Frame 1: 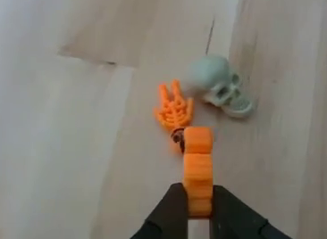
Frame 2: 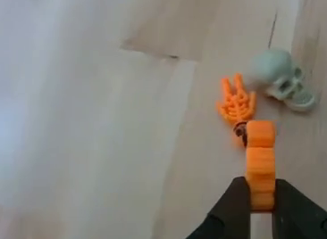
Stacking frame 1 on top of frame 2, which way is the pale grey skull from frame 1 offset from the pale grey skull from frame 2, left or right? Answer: Left.
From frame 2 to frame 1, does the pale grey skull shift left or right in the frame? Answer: Left.
